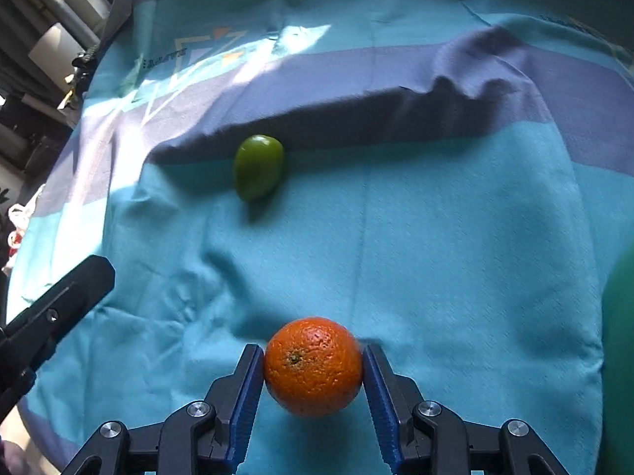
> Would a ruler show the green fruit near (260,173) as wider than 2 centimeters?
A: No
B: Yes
B
